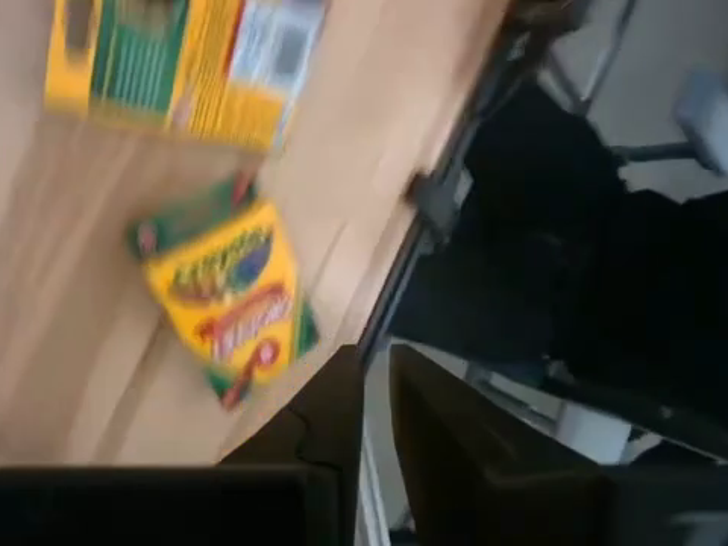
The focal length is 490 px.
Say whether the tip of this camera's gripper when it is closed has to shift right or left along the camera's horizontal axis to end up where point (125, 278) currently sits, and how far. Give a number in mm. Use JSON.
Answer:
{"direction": "left", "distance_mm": 121}

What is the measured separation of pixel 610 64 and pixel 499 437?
2.522 meters

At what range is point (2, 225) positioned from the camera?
0.195 meters

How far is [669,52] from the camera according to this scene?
8.198 ft

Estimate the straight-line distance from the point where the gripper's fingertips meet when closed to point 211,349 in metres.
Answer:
0.166

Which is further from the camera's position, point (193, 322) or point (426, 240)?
point (426, 240)

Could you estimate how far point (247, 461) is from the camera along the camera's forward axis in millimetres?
56

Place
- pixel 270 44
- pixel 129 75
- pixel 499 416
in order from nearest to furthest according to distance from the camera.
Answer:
pixel 499 416 < pixel 129 75 < pixel 270 44

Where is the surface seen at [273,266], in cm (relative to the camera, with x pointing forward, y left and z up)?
(26.2, 4.9, 0.4)

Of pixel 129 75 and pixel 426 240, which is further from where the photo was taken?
pixel 426 240

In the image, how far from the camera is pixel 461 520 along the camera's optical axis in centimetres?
6.4

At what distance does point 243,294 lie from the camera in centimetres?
25.4

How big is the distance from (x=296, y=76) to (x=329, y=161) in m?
0.061

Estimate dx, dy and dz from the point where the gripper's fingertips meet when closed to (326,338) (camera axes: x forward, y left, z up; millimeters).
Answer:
(220, 29, -24)

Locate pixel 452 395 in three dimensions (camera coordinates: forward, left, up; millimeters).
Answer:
(80, -14, -20)

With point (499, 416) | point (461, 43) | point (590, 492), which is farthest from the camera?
point (461, 43)

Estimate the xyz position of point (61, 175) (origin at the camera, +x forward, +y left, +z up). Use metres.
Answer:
(0.206, 0.132, 0.043)

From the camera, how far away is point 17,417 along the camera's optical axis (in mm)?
215

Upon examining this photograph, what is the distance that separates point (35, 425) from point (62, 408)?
1.3 cm

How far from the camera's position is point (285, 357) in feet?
0.936

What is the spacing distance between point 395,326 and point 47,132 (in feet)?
0.838

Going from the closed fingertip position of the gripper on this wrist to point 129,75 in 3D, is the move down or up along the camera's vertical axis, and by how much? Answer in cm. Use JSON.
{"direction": "up", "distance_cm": 10.4}

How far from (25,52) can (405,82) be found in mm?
215

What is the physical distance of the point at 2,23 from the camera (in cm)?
18.1

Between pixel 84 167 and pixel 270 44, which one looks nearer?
pixel 84 167

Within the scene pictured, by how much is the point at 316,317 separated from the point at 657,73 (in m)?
2.778

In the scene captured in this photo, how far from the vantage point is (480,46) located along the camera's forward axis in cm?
36.3
